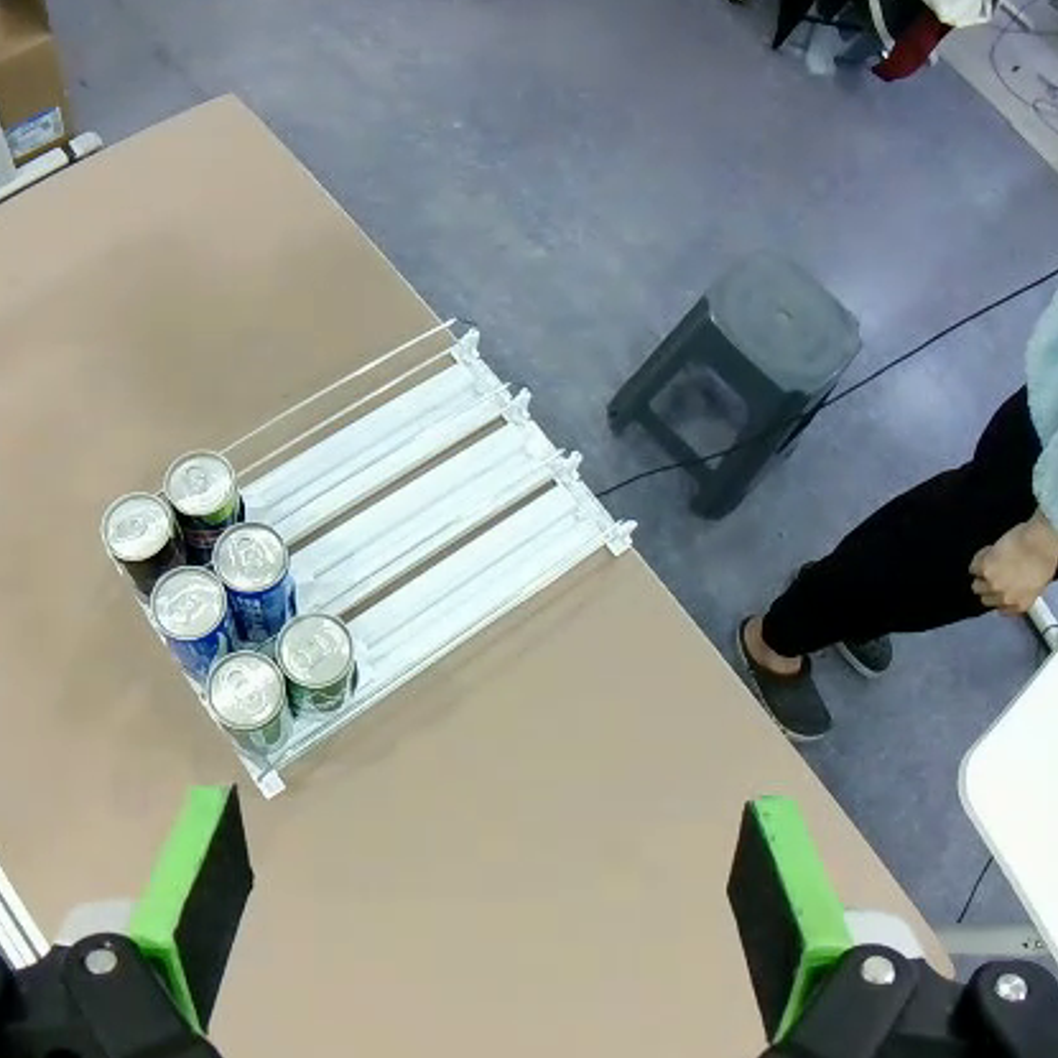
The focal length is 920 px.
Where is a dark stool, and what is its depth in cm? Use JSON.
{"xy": [768, 330], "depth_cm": 152.6}
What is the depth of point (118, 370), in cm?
79.7
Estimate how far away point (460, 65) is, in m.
2.188
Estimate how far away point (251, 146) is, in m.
0.913
